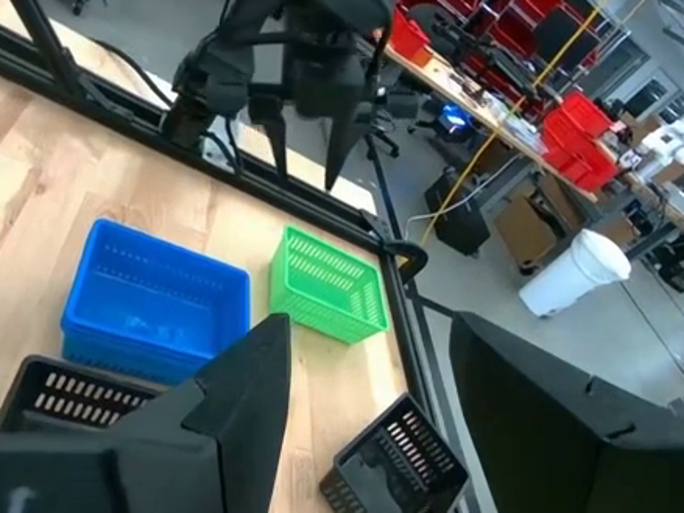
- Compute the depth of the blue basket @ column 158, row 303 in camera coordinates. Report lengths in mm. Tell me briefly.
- It's about 490 millimeters away.
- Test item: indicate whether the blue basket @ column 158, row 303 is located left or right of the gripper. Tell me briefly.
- Left, I think.
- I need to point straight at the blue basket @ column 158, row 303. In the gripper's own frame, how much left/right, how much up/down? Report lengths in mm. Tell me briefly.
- It's 164 millimeters to the left and 169 millimeters down.
